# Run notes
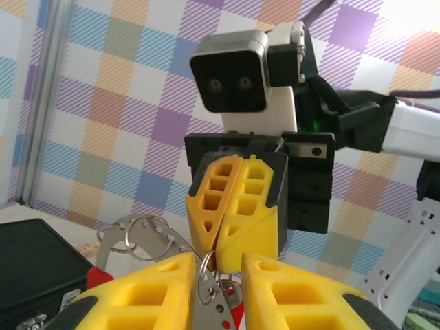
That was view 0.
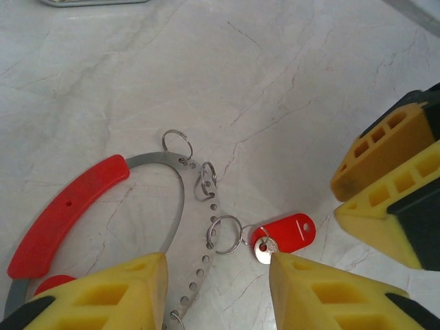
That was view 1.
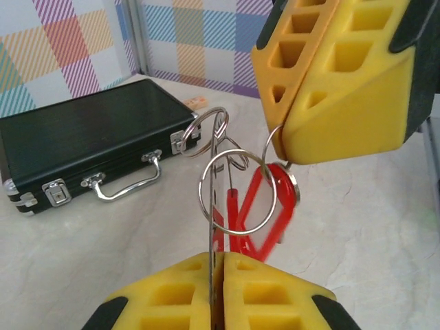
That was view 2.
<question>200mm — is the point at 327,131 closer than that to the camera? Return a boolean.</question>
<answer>True</answer>
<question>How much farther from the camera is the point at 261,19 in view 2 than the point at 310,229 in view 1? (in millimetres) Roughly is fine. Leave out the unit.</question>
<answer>432</answer>
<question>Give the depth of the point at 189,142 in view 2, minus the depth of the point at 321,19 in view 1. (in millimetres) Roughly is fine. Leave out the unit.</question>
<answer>173</answer>
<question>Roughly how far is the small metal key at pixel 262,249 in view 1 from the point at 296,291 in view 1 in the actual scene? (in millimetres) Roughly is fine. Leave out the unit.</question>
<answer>106</answer>
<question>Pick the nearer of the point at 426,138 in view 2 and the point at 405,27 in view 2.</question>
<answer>point at 405,27 in view 2</answer>
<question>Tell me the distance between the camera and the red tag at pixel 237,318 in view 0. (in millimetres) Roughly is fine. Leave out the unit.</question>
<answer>131</answer>
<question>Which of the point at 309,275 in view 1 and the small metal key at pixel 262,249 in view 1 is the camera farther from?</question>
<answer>small metal key at pixel 262,249 in view 1</answer>
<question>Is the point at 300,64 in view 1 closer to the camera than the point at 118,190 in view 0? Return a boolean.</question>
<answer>True</answer>
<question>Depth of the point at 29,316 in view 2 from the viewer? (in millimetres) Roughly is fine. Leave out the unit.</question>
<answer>281</answer>
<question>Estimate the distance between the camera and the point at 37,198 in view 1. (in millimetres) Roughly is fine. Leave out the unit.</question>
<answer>152</answer>
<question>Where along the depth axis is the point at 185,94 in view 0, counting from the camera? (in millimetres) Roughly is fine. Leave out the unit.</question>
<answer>686</answer>
